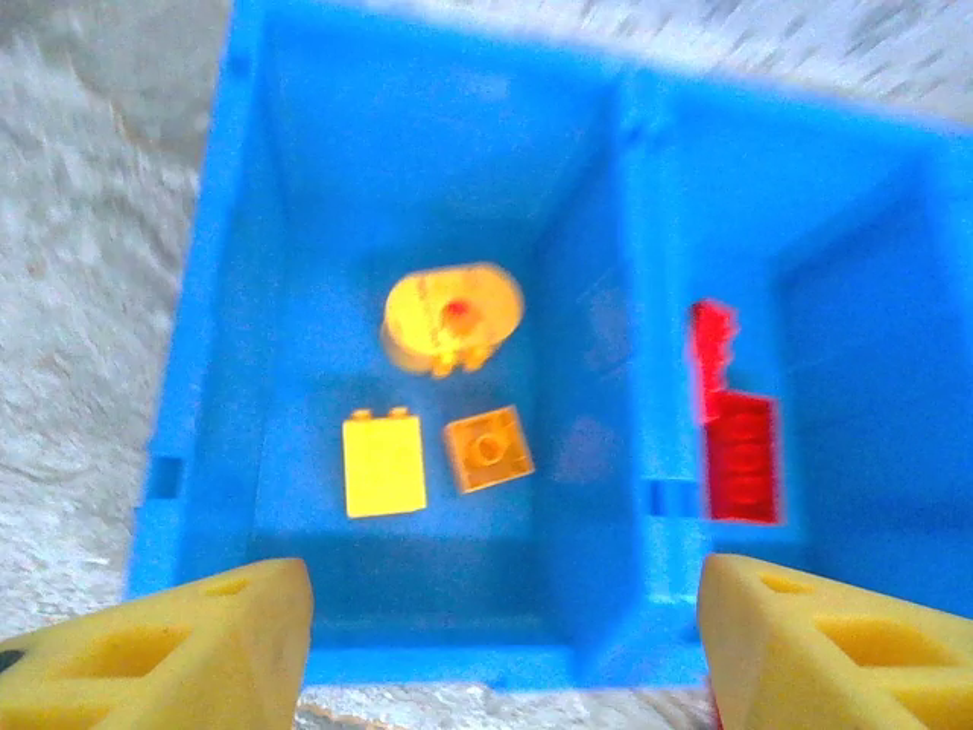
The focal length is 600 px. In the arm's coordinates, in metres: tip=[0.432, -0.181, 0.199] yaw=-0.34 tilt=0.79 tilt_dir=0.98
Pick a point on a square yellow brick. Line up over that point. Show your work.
Square yellow brick: at (383, 447)
Where the gripper would land: (398, 568)
Gap right in the picture ≈ -0.012 m
Gap up in the picture ≈ 0.048 m
Picture right, in the arm's axes = (cos(yaw), sin(yaw)) = (cos(-0.34), sin(-0.34)) = (0.943, -0.333)
Picture up, in the arm's axes = (-sin(yaw), cos(yaw)) = (0.333, 0.943)
Move = gap right · picture right + gap up · picture up = -0.012 · (0.943, -0.333) + 0.048 · (0.333, 0.943) = (0.005, 0.049) m
Goal = tip + move = (0.432, -0.181) + (0.005, 0.049) = (0.437, -0.132) m
Distance to move = √(0.005² + 0.049²) = 0.049 m
Lined up before the move (within 0.02 m)? 0.049 ≥ 0.02, so no
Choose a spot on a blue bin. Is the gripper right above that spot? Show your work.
Blue bin: at (383, 148)
Where the gripper would land: (398, 568)
Gap right in the picture ≈ -0.022 m
Gap up in the picture ≈ 0.178 m
Picture right, in the arm's axes = (cos(yaw), sin(yaw)) = (cos(-0.34), sin(-0.34)) = (0.943, -0.333)
Picture up, in the arm's axes = (-sin(yaw), cos(yaw)) = (0.333, 0.943)
Move = gap right · picture right + gap up · picture up = -0.022 · (0.943, -0.333) + 0.178 · (0.333, 0.943) = (0.039, 0.175) m
Goal = tip + move = (0.432, -0.181) + (0.039, 0.175) = (0.471, -0.006) m
Distance to move = √(0.039² + 0.175²) = 0.179 m
Lined up (within 0.02 m)? 0.179 ≥ 0.02, so no
